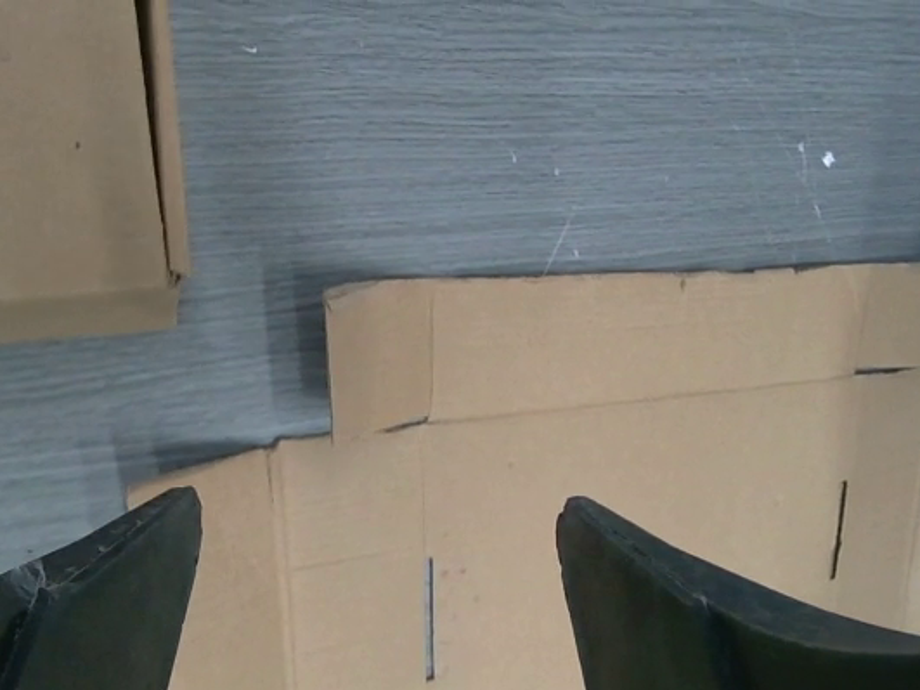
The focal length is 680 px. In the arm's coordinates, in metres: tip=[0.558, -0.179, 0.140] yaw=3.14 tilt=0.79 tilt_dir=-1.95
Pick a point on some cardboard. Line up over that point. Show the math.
Cardboard: pixel (6, 181)
Where the gripper would land: (264, 415)
Gap right in the image: about -0.075 m
Gap up in the image: about 0.071 m
Image right, in the arm's axes = (cos(yaw), sin(yaw)) = (cos(3.14), sin(3.14)) = (-1.000, 0.002)
Image up, in the arm's axes = (-sin(yaw), cos(yaw)) = (-0.002, -1.000)
Move = gap right * image right + gap up * image up = -0.075 * (-1.000, 0.002) + 0.071 * (-0.002, -1.000) = (0.075, -0.071) m
Goal = tip + move = (0.558, -0.179) + (0.075, -0.071) = (0.633, -0.250) m
Length of the move = sqrt(0.075^2 + (-0.071)^2) = 0.103 m
Lined up before moving (within 0.02 m)? 0.103 >= 0.02, so no
